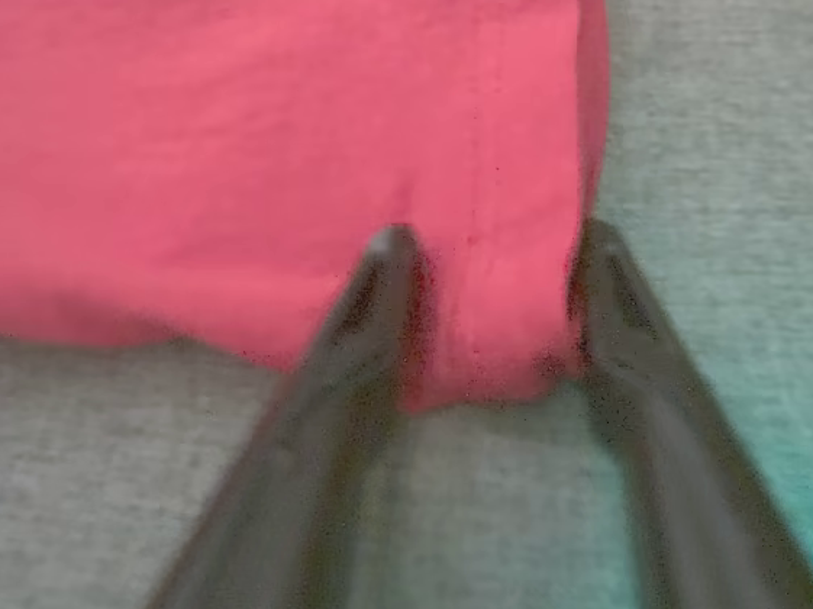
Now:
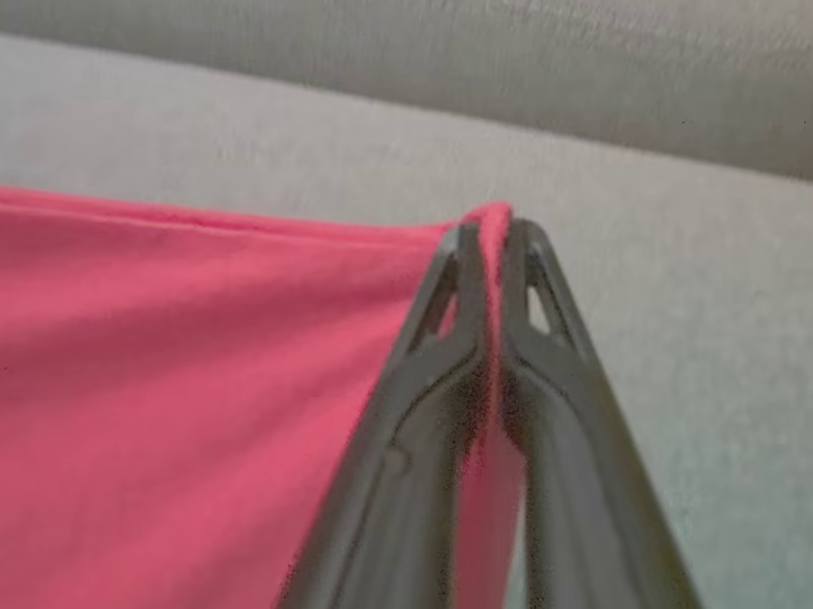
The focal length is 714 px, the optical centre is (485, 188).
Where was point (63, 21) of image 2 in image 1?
out of view
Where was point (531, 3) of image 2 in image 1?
out of view
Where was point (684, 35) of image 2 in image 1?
out of view
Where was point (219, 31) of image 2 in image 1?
out of view
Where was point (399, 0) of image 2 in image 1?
out of view
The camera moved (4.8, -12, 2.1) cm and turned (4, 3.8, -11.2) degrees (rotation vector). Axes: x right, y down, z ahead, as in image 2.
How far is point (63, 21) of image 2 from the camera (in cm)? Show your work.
Match in image 1: out of view, so can't triangulate
Depth by eye: about 36.1 cm
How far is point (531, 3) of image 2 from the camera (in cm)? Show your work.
Match in image 1: out of view, so can't triangulate
Depth by eye: about 33.1 cm
